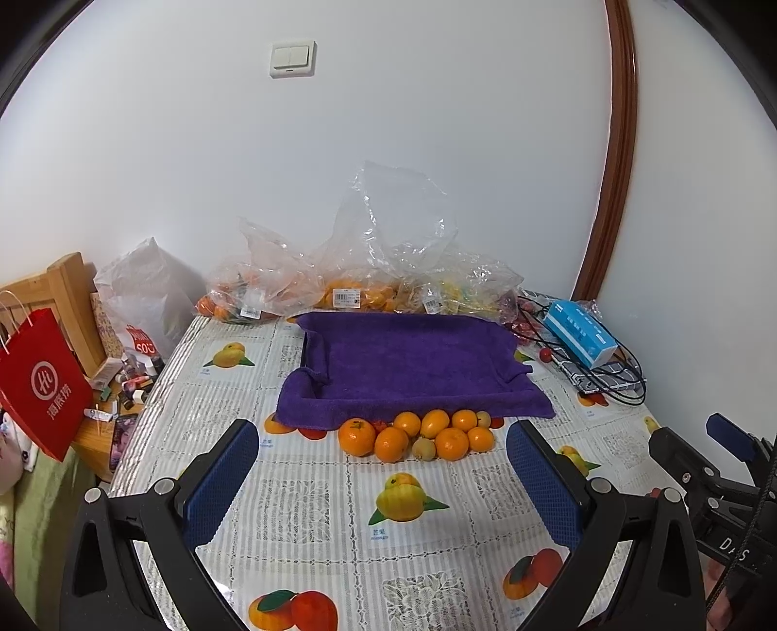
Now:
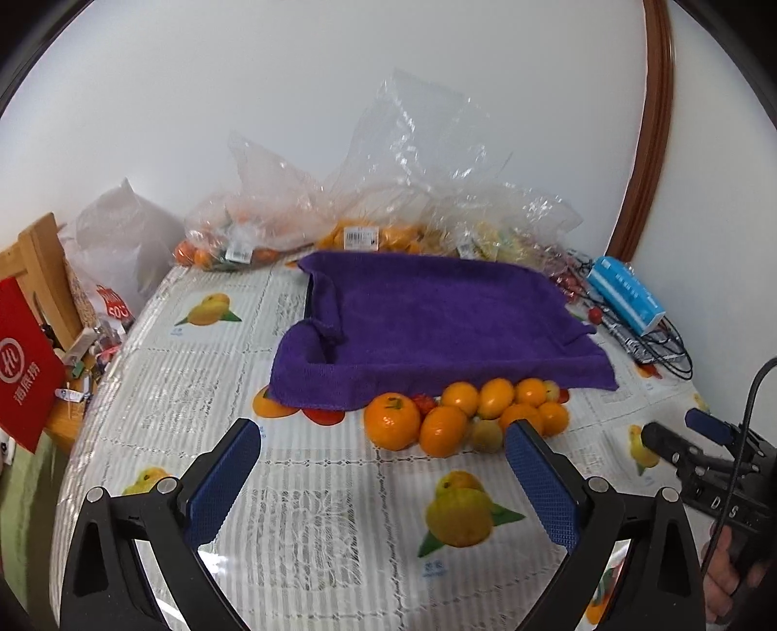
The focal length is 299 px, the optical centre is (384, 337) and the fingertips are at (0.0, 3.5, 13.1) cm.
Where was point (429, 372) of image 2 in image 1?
[385, 405]
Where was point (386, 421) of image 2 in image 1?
[351, 436]
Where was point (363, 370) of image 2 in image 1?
[338, 403]
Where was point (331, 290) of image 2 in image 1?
[321, 344]
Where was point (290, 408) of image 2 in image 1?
[290, 428]
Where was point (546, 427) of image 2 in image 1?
[473, 446]
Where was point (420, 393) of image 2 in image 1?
[378, 419]
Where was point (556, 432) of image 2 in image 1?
[485, 449]
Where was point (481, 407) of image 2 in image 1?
[422, 429]
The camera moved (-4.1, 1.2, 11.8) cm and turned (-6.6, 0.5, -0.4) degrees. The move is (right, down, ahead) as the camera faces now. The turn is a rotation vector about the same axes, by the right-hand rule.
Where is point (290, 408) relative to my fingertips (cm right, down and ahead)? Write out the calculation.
Same point in image 1: (290, 428)
Lens distortion: too large to triangulate
Depth ~ 24.2 cm
Right of the camera ~ -8.0 cm
Down from the camera ~ 6.1 cm
From the fingertips = (right, down, depth) - fingertips = (-8.0, 6.1, 24.2) - (0.0, 3.5, 13.1) = (-8.0, 2.6, 11.1) cm
Would the fingertips close on that exact spot? no
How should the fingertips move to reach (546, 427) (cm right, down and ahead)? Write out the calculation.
Same point in image 1: (473, 446)
Lens distortion: too large to triangulate
Depth ~ 23.3 cm
Right of the camera ~ 14.7 cm
Down from the camera ~ 8.1 cm
From the fingertips = (right, down, depth) - fingertips = (14.7, 8.1, 23.3) - (0.0, 3.5, 13.1) = (14.7, 4.6, 10.2) cm
Would the fingertips close on that exact spot? no
